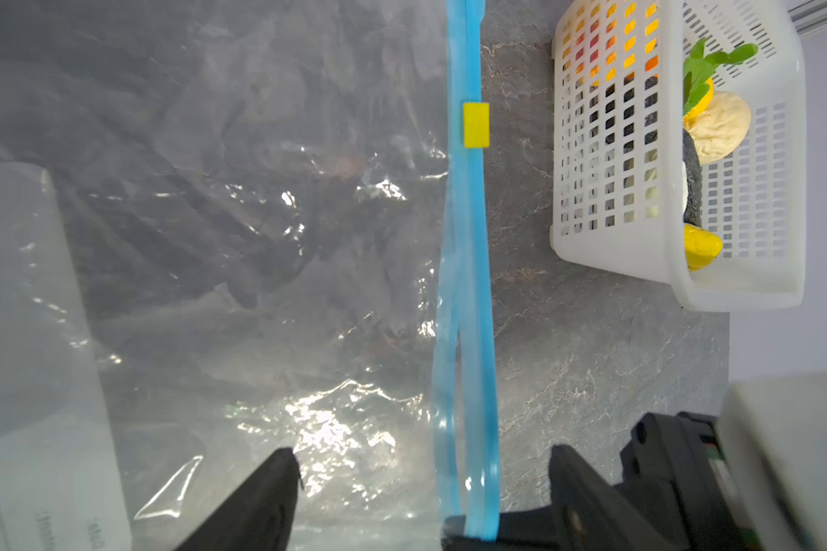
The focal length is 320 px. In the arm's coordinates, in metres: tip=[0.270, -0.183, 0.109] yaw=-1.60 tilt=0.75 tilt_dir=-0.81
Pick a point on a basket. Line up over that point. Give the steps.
Basket: at (621, 44)
Spot straight below the gripper: (315, 391)
Error right in the picture ≈ 0.175 m
Error up in the picture ≈ 0.202 m
Picture right, in the arm's axes = (cos(yaw), sin(yaw)) = (cos(-1.60), sin(-1.60)) = (-0.029, -1.000)
Picture up, in the arm's axes = (-sin(yaw), cos(yaw)) = (1.000, -0.029)
Move = error right × picture right + error up × picture up = 0.175 × (-0.029, -1.000) + 0.202 × (1.000, -0.029) = (0.197, -0.181) m
Target = tip + move = (0.270, -0.183) + (0.197, -0.181) = (0.467, -0.364) m
Distance to move = √(0.197² + (-0.181)²) = 0.268 m
Lined up before the move (within 0.02 m)? 0.268 ≥ 0.02, so no
